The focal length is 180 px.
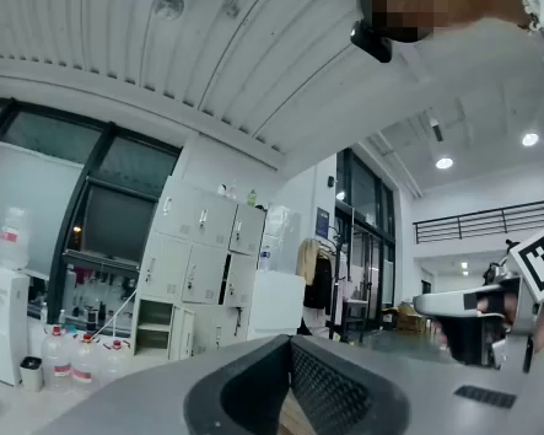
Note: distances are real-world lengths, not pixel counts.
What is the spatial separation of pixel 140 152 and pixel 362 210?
4.67 meters

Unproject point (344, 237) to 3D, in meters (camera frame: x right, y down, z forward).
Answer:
(1.553, 0.412, 3.778)

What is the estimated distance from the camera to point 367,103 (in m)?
1.42

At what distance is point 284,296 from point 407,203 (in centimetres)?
677.0

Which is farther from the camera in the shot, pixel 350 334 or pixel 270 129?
pixel 350 334

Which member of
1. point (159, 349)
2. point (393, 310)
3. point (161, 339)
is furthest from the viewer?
point (393, 310)

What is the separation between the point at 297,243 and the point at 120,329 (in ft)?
6.90

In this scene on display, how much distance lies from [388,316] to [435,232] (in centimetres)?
370.3

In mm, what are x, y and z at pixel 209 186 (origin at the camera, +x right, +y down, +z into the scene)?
(-687, -353, 2017)

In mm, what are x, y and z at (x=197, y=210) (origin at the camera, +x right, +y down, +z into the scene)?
(-597, -63, 1445)

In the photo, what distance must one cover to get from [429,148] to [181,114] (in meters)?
6.15

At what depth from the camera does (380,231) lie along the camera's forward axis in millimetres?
4656

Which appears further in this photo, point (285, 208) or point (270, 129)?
point (270, 129)

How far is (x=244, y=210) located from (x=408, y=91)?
1717 mm

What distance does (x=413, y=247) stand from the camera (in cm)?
559.8

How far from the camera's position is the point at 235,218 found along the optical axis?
161.6 centimetres

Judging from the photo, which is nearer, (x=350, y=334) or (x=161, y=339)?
(x=161, y=339)

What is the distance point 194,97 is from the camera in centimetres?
185.1

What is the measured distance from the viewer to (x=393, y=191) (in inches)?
234.58

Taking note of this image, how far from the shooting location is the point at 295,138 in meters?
2.27

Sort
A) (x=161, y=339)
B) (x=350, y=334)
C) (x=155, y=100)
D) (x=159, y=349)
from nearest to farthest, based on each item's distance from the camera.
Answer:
1. (x=159, y=349)
2. (x=161, y=339)
3. (x=155, y=100)
4. (x=350, y=334)

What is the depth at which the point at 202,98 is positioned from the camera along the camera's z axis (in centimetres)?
185.1

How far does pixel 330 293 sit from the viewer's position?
2239mm
